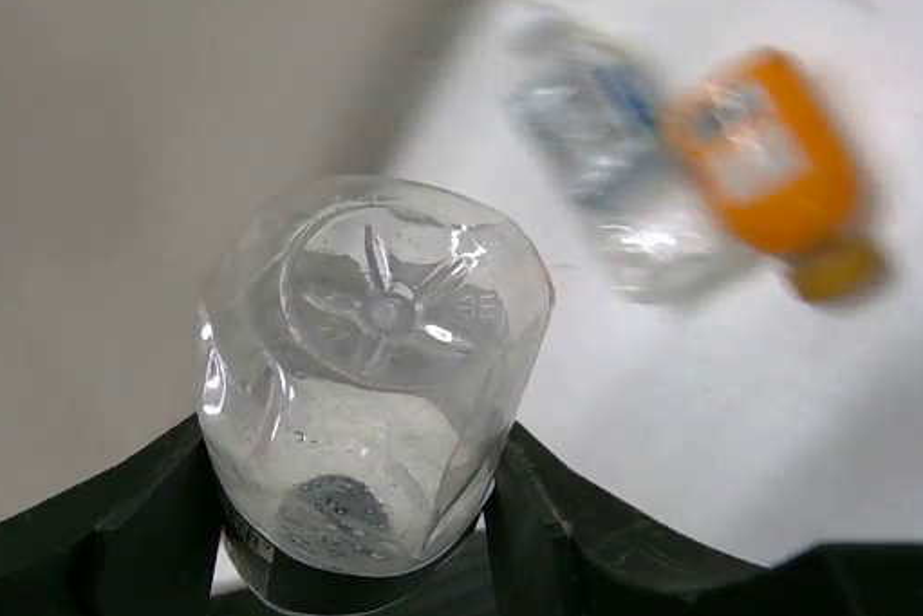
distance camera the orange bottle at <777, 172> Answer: Depth: 34.0 cm.
